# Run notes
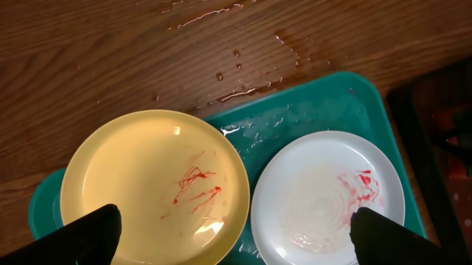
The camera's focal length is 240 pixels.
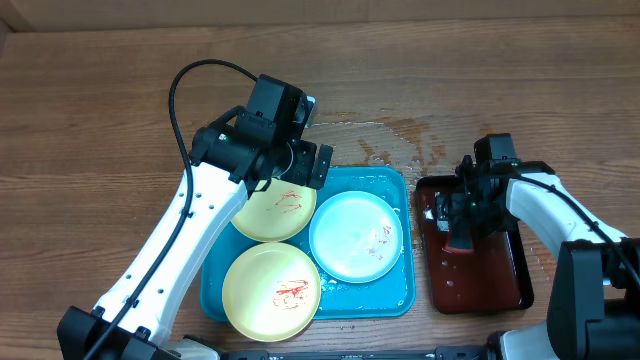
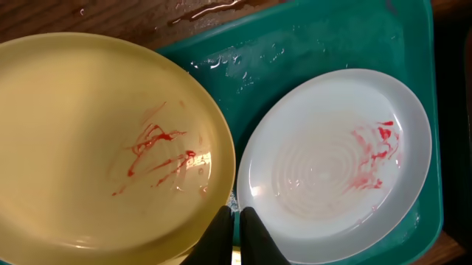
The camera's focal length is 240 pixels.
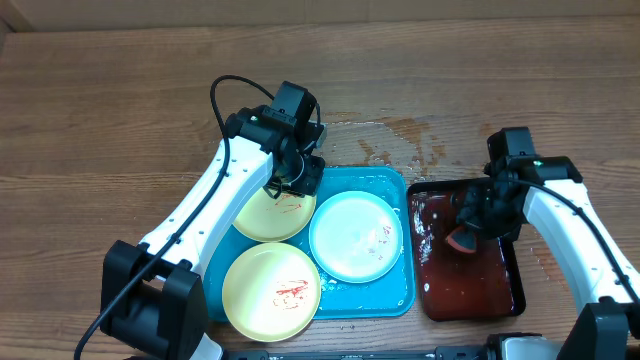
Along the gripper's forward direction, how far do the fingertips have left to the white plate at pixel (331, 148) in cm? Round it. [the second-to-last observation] 12
